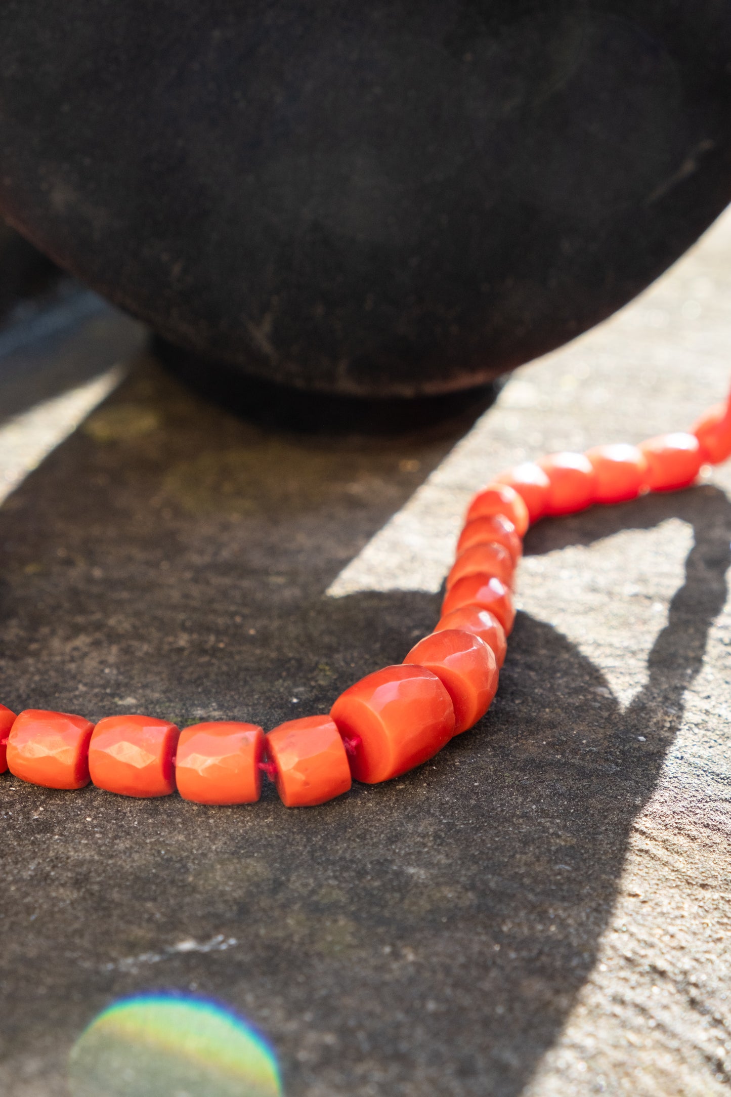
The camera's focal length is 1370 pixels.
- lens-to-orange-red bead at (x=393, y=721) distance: 14.9 centimetres
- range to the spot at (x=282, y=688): 16.8 centimetres
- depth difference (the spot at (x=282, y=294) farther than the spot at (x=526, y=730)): 4.0 centimetres
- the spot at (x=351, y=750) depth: 15.1 centimetres
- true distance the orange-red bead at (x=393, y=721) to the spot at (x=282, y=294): 7.8 centimetres
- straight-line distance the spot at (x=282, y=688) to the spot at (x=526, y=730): 3.0 centimetres
